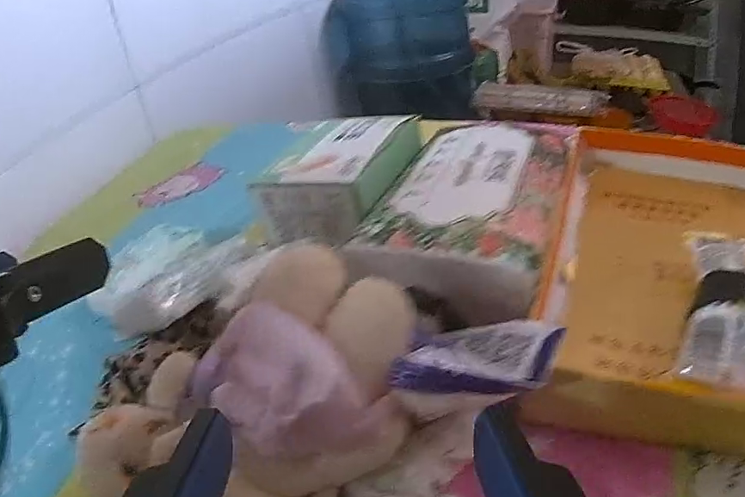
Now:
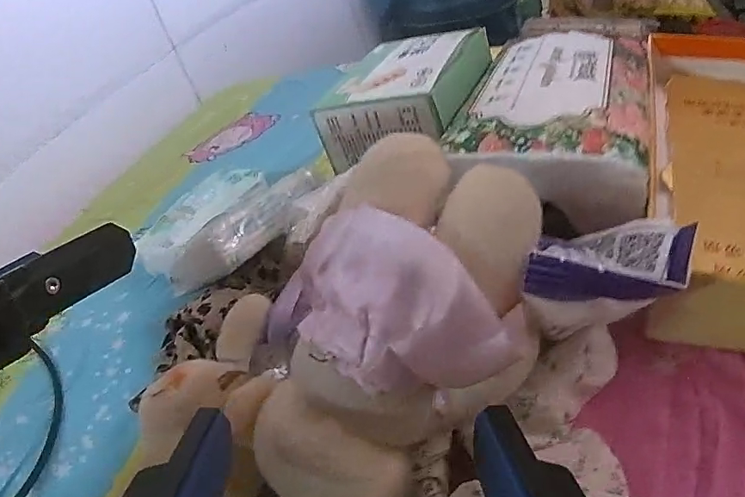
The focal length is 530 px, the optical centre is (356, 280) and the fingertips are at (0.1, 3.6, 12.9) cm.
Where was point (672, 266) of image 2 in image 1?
[535, 366]
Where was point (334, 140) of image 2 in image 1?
[267, 214]
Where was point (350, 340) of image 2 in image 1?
[251, 411]
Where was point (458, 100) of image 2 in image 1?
[380, 189]
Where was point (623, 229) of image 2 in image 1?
[502, 327]
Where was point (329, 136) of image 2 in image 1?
[262, 209]
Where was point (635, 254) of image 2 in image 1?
[505, 352]
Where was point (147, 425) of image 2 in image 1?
[83, 457]
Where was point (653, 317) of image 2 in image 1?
[525, 403]
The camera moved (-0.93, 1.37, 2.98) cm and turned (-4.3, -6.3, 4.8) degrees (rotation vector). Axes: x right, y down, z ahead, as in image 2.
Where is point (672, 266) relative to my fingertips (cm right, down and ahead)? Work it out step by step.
Same point in image 1: (535, 366)
Lens distortion: too large to triangulate
Depth by eye ≈ 12.3 cm
Right of the camera ≈ 8.4 cm
Down from the camera ≈ -0.4 cm
Offset = (right, down, depth) − fingertips = (8.4, -0.4, 12.3) − (0.1, 3.6, 12.9) = (8.3, -4.0, -0.6) cm
Between the fingers? no
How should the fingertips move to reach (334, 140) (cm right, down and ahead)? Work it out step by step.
Same point in image 1: (267, 214)
Lens distortion: small
Corrected for the turn = (267, 214) rotated by (4.3, 6.3, -4.8) degrees = (318, 180)
Parallax in y = 180 − 140 = 40 px
Pixels from centre = 180 − 280 = -100 px
Depth = (focal length × move down − pixels from centre × move ahead) ÷ parallax = (530 × 1.37 − (-100) × 2.98) ÷ 40 = (726.1 − (-298)) ÷ 40 = 1024.1 ÷ 40 = 25.6 cm
Right of the camera ≈ -1.1 cm
Down from the camera ≈ -6.9 cm
Offset = (right, down, depth) − fingertips = (-1.1, -6.9, 25.6) − (0.1, 3.6, 12.9) = (-1.2, -10.5, 12.7) cm
Between the fingers? no
